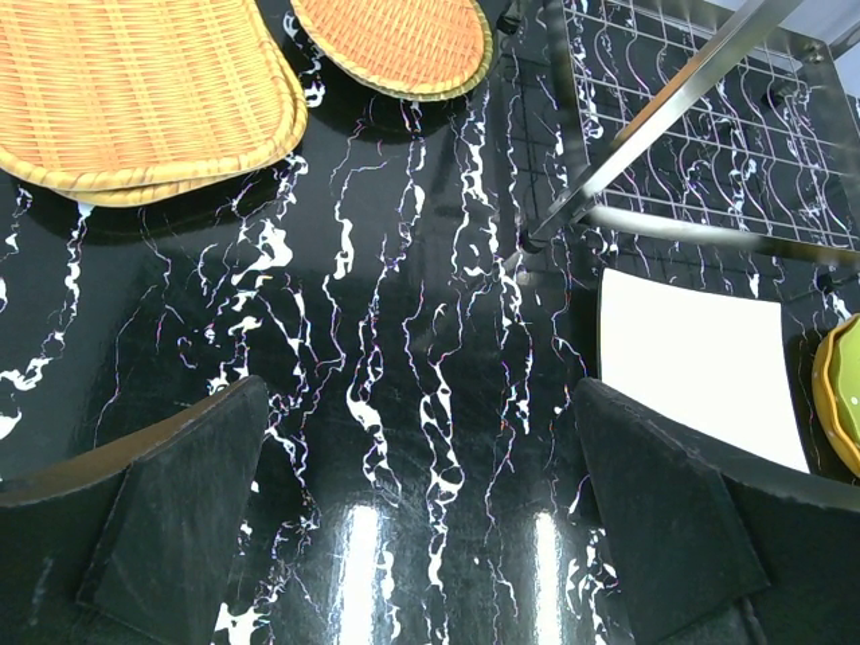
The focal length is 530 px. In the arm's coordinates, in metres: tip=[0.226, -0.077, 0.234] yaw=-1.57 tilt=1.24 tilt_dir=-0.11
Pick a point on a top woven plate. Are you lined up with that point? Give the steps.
Top woven plate: pixel (417, 50)
Going straight down, the gripper lands at: (321, 468)
Error right in the picture ≈ 0.051 m
Error up in the picture ≈ 0.363 m
Picture right, in the arm's axes = (cos(yaw), sin(yaw)) = (cos(-1.57), sin(-1.57)) = (0.001, -1.000)
Picture up, in the arm's axes = (-sin(yaw), cos(yaw)) = (1.000, 0.001)
Move = error right * picture right + error up * picture up = 0.051 * (0.001, -1.000) + 0.363 * (1.000, 0.001) = (0.363, -0.051) m
Goal = tip + move = (0.226, -0.077) + (0.363, -0.051) = (0.589, -0.128) m
Length of the move = sqrt(0.363^2 + (-0.051)^2) = 0.367 m
Lined up (within 0.02 m)? 0.367 >= 0.02, so no
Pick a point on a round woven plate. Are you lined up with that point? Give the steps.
Round woven plate: pixel (126, 198)
Going straight down, the gripper lands at: (321, 468)
Error right in the picture ≈ -0.144 m
Error up in the picture ≈ 0.163 m
Picture right, in the arm's axes = (cos(yaw), sin(yaw)) = (cos(-1.57), sin(-1.57)) = (0.001, -1.000)
Picture up, in the arm's axes = (-sin(yaw), cos(yaw)) = (1.000, 0.001)
Move = error right * picture right + error up * picture up = -0.144 * (0.001, -1.000) + 0.163 * (1.000, 0.001) = (0.163, 0.144) m
Goal = tip + move = (0.226, -0.077) + (0.163, 0.144) = (0.389, 0.067) m
Length of the move = sqrt(0.163^2 + 0.144^2) = 0.217 m
Lined up (within 0.02 m)? 0.217 >= 0.02, so no
